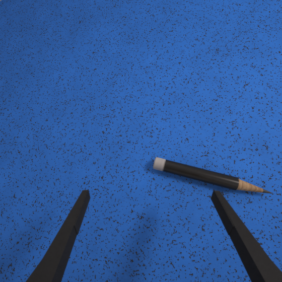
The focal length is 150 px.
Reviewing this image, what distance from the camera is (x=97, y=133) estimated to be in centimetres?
22.2

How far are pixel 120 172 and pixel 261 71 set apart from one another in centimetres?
24.4

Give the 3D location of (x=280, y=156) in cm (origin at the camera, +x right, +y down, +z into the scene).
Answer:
(16.5, 1.9, 18.1)

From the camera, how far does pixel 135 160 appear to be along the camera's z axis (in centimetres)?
20.2

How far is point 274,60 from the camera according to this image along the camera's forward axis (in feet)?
0.726

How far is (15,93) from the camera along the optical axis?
266 millimetres

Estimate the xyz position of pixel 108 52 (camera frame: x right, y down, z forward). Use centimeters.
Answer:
(-5.8, -15.4, 26.7)

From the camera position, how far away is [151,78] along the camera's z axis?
0.239 m

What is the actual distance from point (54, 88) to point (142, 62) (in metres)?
0.153

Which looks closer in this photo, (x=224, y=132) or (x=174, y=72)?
(x=224, y=132)

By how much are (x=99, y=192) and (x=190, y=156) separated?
0.124m

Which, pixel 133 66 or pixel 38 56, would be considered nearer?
pixel 133 66

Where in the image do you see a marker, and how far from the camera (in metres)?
[205, 175], 0.171 metres

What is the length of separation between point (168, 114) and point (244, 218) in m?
0.152

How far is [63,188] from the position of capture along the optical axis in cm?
20.3

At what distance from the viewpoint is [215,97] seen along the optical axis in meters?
0.215

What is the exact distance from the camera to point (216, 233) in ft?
0.545

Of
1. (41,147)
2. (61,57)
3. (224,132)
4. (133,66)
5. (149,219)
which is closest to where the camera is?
(149,219)
